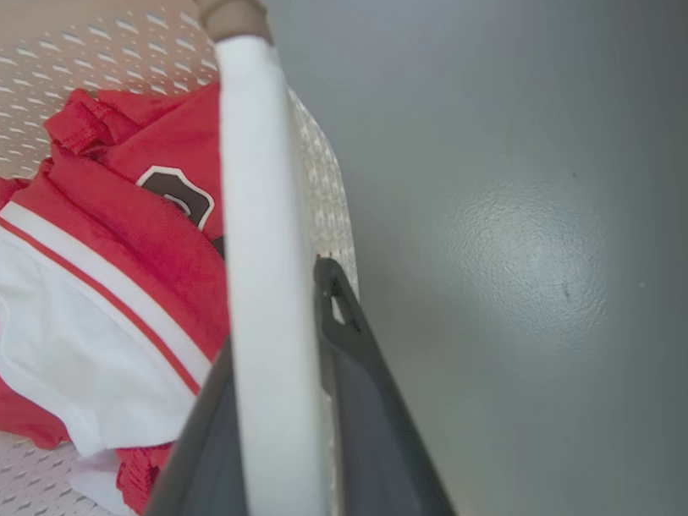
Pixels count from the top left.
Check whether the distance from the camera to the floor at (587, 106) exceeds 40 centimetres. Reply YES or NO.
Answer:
NO
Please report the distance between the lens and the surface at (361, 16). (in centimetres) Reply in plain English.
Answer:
Around 20.6 centimetres.
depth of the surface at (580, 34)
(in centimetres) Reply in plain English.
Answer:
Looks like 18.6 centimetres.
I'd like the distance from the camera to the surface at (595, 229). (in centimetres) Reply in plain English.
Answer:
Estimated at 19.8 centimetres.
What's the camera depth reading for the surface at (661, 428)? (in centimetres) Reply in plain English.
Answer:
I'd say 21.7 centimetres.
